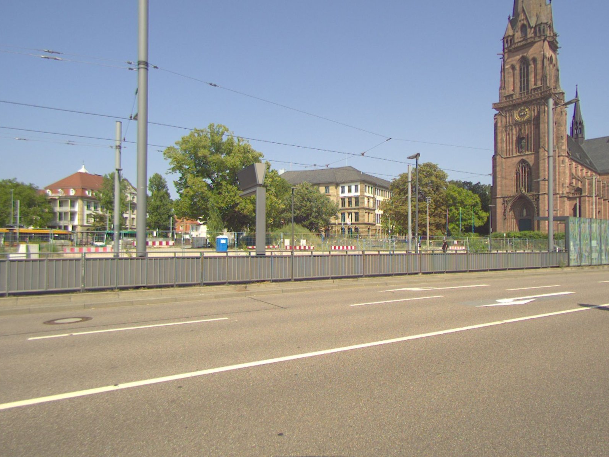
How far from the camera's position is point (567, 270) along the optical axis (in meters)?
18.5

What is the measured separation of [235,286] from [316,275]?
3.15 meters

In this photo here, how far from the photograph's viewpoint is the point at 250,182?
12153 millimetres

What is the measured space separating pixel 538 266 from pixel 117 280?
750 inches

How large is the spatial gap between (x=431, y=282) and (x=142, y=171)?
31.2 ft

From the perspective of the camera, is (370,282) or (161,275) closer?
(161,275)

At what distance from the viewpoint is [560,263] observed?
19646 millimetres

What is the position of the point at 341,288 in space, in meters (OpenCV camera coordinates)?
(1.12, 1.72, 11.15)

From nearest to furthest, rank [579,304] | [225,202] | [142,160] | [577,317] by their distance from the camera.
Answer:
[577,317] → [579,304] → [142,160] → [225,202]

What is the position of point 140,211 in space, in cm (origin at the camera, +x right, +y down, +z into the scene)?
(-431, -43, 999)

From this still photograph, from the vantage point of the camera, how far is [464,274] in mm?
15141

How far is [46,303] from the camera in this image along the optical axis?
834cm

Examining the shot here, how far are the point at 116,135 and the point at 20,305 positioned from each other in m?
12.9

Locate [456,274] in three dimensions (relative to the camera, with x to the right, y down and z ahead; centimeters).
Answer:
(616, 179, 1498)

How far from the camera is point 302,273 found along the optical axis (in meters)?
12.2

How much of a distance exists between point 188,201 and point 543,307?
5882 centimetres

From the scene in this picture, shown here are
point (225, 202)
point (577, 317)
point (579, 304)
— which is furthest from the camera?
point (225, 202)

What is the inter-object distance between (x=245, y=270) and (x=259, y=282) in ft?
1.85

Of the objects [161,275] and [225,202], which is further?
[225,202]

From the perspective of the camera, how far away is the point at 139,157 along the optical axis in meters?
9.94

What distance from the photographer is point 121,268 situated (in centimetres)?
968

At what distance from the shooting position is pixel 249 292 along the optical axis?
34.6 feet

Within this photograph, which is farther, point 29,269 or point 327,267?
point 327,267
